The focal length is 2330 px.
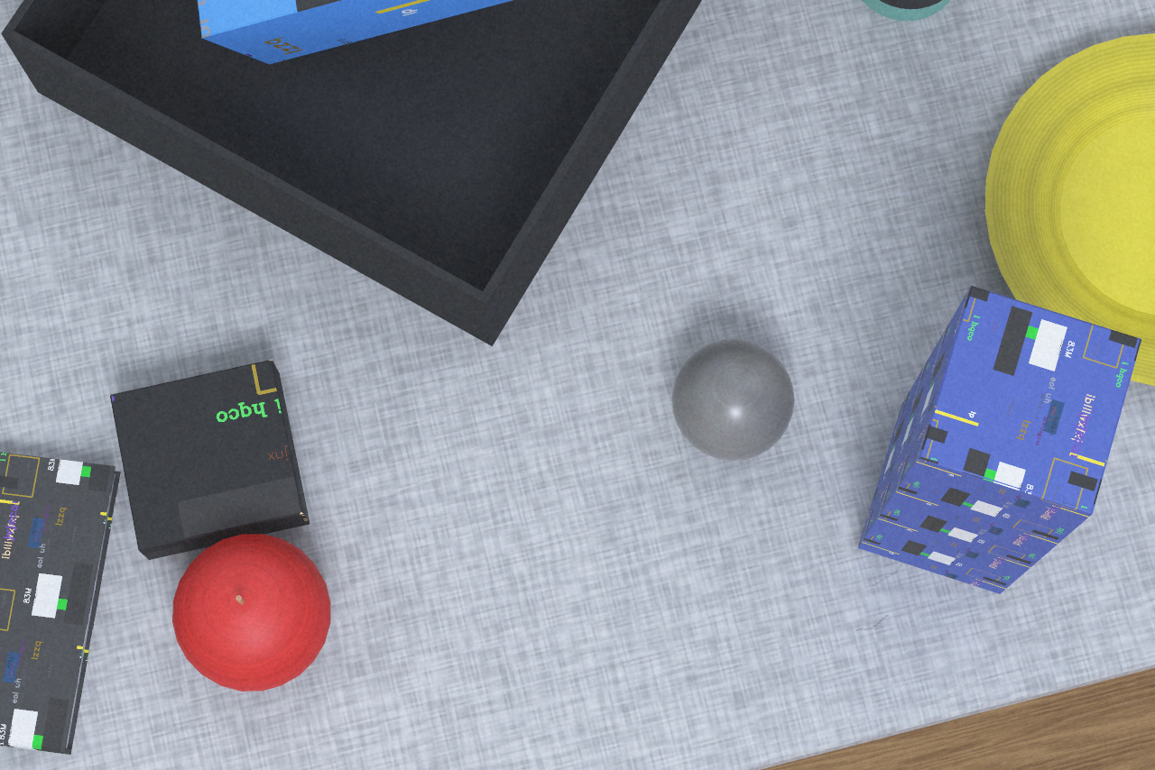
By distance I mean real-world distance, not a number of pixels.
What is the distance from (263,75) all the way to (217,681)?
1.000 ft

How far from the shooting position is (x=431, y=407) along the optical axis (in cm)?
110.8

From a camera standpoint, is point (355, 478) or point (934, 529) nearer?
point (934, 529)

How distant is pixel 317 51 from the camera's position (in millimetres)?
1128

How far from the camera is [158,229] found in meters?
1.13

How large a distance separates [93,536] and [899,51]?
0.46 meters

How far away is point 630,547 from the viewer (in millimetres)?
1092

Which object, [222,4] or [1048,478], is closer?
[1048,478]

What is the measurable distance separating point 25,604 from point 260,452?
0.13 metres

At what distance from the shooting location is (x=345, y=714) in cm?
107.3

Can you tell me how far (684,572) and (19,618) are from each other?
1.011 feet

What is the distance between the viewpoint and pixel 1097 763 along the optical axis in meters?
1.85

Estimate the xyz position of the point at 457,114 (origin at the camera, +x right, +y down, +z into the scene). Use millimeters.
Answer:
(-59, -133, 1140)

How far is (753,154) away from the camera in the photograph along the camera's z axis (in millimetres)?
1138

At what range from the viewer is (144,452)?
107.4 centimetres

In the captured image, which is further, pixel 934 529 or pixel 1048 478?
pixel 934 529

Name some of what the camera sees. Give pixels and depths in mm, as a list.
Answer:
- box (1000, 441): 896 mm

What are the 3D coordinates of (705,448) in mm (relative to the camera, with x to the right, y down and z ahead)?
(59, 29, 1069)
